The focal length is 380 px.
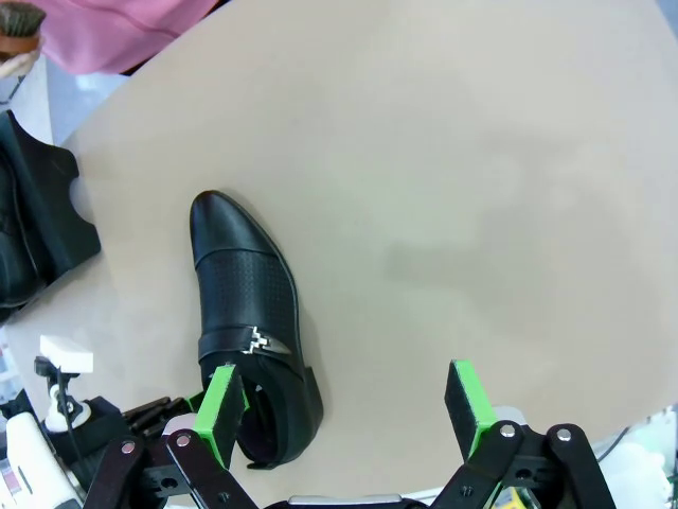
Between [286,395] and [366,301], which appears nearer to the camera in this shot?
[286,395]

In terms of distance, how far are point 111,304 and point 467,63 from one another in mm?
518

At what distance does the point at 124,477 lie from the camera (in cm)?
7.3

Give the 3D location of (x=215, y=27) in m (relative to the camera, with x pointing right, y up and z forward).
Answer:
(-0.142, 0.269, 0.369)

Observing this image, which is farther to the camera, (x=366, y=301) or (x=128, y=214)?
(x=128, y=214)

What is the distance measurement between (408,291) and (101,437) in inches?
11.61

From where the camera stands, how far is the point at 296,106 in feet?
1.167

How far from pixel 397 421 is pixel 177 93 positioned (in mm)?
437

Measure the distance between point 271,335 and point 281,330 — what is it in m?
0.013

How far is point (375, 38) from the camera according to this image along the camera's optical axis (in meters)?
0.324

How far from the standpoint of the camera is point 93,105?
156.6cm

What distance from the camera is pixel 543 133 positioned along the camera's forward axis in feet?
0.966

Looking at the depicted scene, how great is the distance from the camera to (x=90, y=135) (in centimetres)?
44.3

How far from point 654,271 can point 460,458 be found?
0.894ft

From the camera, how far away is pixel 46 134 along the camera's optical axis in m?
1.713

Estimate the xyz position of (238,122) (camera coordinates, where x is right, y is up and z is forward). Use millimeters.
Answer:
(-105, 146, 375)

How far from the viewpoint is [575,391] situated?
1.030ft

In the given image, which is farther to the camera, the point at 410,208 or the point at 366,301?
the point at 366,301

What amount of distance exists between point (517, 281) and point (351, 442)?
0.792ft

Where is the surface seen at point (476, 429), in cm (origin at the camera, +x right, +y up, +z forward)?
(3.8, -4.6, 9.5)

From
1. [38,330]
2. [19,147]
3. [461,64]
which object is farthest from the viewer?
[38,330]

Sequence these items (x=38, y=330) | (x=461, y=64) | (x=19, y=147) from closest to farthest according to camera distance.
(x=461, y=64)
(x=19, y=147)
(x=38, y=330)

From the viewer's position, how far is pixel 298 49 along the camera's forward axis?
0.347m
